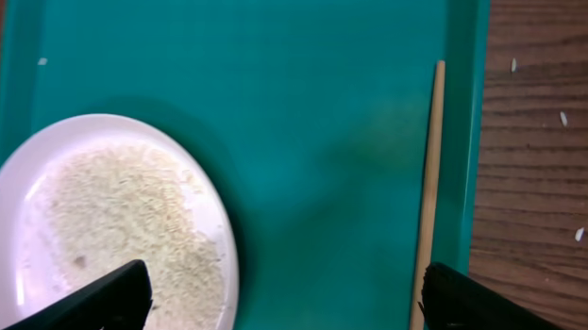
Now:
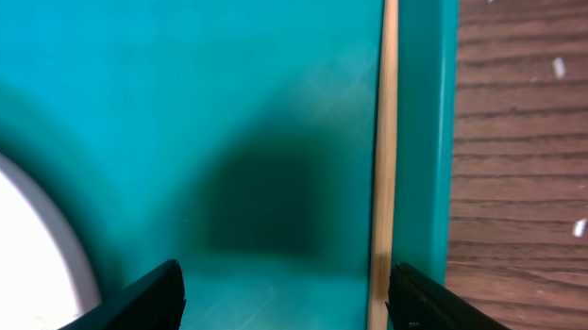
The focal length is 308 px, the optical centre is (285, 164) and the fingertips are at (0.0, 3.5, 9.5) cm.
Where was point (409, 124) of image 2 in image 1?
[448, 152]
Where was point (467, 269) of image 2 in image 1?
[489, 256]
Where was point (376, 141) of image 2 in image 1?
[425, 164]
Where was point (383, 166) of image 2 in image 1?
[429, 180]
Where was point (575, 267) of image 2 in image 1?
[576, 264]
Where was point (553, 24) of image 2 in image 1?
[560, 88]
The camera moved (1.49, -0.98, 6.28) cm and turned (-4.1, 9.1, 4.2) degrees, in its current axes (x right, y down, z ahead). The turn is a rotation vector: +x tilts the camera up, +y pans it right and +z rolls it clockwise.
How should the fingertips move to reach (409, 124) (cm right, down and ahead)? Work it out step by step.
Same point in image 1: (448, 152)
Lens distortion: small
Corrected for the turn = (448, 152) rotated by (4.1, -9.1, -4.2) degrees = (389, 122)
Parallax in x = 389 - 409 = -20 px
Pixels from centre = 389 - 285 = 104 px
Depth = (focal length * move right - pixels from centre * move ahead) / parallax = (308 * 1.49 - 104 * 6.28) / (-20) = (458.92 - 653.12) / (-20) = -194.2 / (-20) = 9.7 cm
Right of the camera = (x - centre x) * depth / focal length = (409 - 285) * 9.7 / 308 = 3.9 cm
Down from the camera = (y - centre y) * depth / focal length = (124 - 164) * 9.7 / 308 = -1.3 cm
Offset = (right, down, depth) - fingertips = (3.9, -1.3, 9.7) - (0.0, 3.5, 9.5) = (3.9, -4.8, 0.2) cm
If I closed now, would that point be between the fingertips? no
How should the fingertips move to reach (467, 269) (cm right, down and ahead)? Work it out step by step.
Same point in image 1: (489, 256)
Lens distortion: small
Corrected for the turn = (489, 256) rotated by (4.1, -9.1, -4.2) degrees = (427, 214)
Parallax in y = 214 - 269 = -55 px
Pixels from centre = 214 - 164 = 50 px
Depth = (focal length * move down - pixels from centre * move ahead) / parallax = (308 * (-0.98) - 50 * 6.28) / (-55) = (-301.84 - 314) / (-55) = -615.84 / (-55) = 11.2 cm
Right of the camera = (x - centre x) * depth / focal length = (467 - 285) * 11.2 / 308 = 6.6 cm
Down from the camera = (y - centre y) * depth / focal length = (269 - 164) * 11.2 / 308 = 3.8 cm
Offset = (right, down, depth) - fingertips = (6.6, 3.8, 11.2) - (0.0, 3.5, 9.5) = (6.6, 0.3, 1.7) cm
If I closed now, would that point be between the fingertips? no
